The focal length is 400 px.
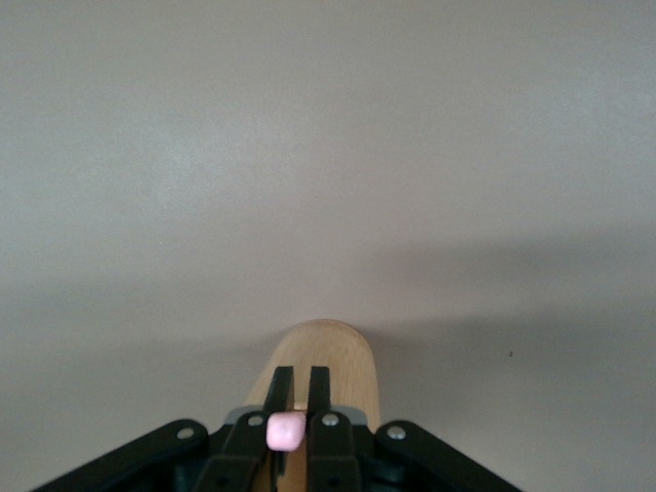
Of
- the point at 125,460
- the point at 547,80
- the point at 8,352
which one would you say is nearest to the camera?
the point at 125,460

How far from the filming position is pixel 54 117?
11.57 inches

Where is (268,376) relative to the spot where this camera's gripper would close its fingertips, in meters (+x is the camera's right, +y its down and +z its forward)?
(-0.025, 0.013, 0.060)

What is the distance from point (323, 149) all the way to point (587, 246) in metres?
0.201

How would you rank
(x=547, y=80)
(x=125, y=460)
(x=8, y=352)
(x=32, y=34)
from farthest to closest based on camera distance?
1. (x=8, y=352)
2. (x=32, y=34)
3. (x=547, y=80)
4. (x=125, y=460)

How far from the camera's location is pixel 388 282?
294 mm

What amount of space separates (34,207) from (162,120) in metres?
0.125

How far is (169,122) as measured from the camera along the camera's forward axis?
288 millimetres

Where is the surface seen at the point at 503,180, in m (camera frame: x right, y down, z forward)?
(0.122, -0.047, 0.277)

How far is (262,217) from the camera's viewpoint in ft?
0.963

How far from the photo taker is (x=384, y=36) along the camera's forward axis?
270 millimetres

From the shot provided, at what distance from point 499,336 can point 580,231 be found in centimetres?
9.5

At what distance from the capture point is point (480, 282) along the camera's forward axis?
0.289 metres

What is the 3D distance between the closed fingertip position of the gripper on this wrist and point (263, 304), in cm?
14.6

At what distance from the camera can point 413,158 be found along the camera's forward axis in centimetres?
28.0

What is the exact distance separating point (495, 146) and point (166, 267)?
257mm

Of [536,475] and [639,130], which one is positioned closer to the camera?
[639,130]

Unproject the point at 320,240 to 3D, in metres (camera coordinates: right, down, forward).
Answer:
(-0.008, -0.005, 0.293)

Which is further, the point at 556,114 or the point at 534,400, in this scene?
the point at 534,400

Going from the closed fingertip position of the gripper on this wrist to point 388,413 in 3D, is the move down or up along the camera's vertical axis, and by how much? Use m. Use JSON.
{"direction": "down", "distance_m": 0.070}

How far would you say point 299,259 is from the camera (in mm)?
296

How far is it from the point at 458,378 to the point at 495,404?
0.035 m

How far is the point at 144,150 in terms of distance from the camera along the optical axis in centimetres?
29.3

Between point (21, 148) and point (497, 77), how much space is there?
353 mm

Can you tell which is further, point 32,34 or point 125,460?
point 32,34

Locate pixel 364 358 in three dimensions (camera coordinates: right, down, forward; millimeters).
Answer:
(23, 76, 272)

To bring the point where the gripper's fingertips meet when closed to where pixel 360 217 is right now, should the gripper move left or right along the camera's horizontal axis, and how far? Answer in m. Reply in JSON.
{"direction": "right", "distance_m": 0.032}
